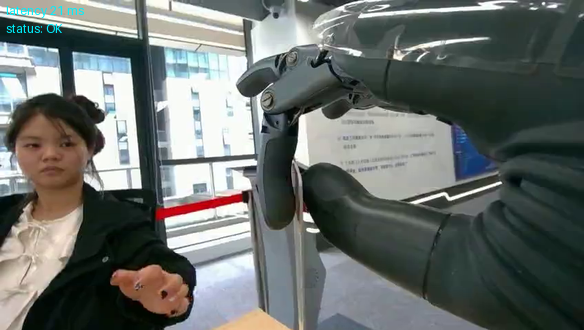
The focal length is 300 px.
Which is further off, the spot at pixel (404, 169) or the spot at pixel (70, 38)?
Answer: The spot at pixel (404, 169).
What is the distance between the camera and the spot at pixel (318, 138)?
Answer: Approx. 11.2 ft.
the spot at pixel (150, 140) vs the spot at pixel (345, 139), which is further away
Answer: The spot at pixel (345, 139).
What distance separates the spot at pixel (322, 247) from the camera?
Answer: Approx. 11.3 ft.
